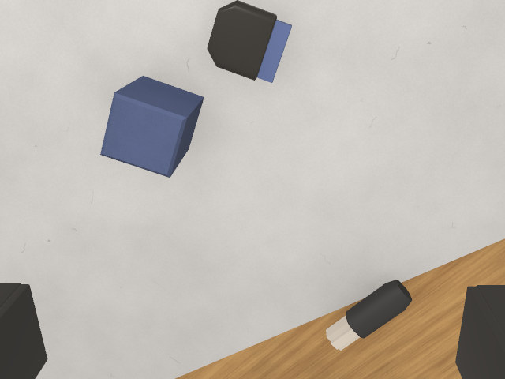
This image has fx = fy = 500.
Lateral offset direction of the block at (151, 125) relative to the TCP: left or right?
Left.
remaining gripper advance to the plug at (248, 41)? No need to be exact.
Roughly 0.13 m.
For the plug at (248, 41), give the up-or-down offset from the gripper's boresight in the wrist image. No need to be exact.
Up by 0.04 m.
For the fingers to point straight at the spot at (361, 46), how much horizontal and vertical travel is needed? No need to be exact.
Right by 0.04 m; up by 0.04 m.
How far left/right must the TCP travel to sit in line with the plug at (248, 41)? No need to be exact.
Left by 0.01 m.
